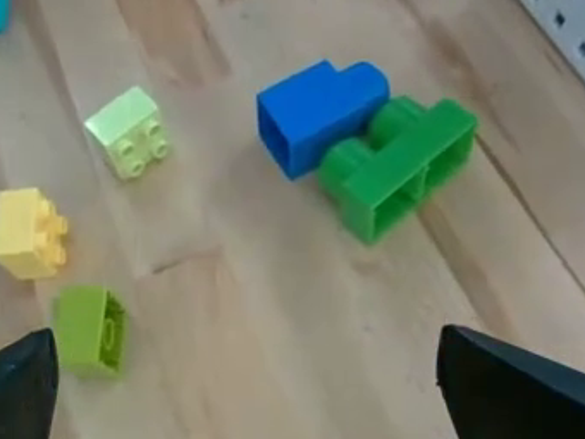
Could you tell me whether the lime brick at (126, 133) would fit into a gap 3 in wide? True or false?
True
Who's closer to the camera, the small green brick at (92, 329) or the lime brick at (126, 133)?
The small green brick
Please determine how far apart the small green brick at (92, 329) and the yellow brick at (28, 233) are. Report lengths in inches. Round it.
2 in
